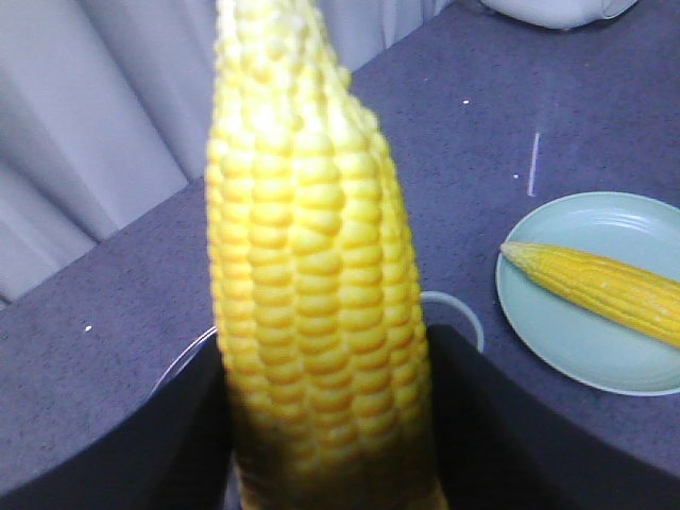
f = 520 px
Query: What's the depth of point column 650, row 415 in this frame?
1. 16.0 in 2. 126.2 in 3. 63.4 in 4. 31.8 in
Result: 1
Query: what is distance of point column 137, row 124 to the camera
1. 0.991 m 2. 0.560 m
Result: 2
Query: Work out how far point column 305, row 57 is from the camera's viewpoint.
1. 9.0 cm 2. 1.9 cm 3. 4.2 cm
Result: 1
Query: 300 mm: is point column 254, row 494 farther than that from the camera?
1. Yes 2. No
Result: 2
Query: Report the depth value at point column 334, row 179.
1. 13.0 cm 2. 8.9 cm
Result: 2
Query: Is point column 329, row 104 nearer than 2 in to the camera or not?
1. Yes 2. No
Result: 2
